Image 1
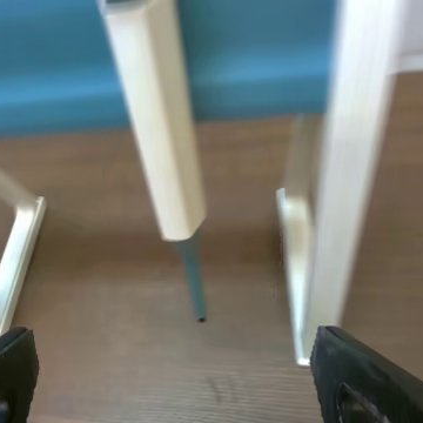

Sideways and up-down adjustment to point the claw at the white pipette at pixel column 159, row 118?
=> 8 mm left, 34 mm up
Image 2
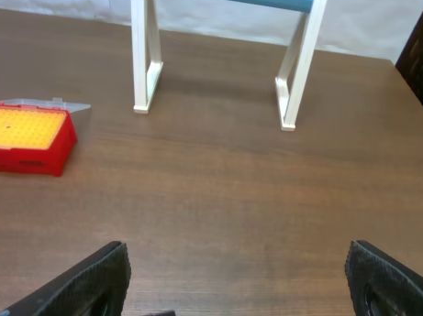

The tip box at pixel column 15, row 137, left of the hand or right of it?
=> left
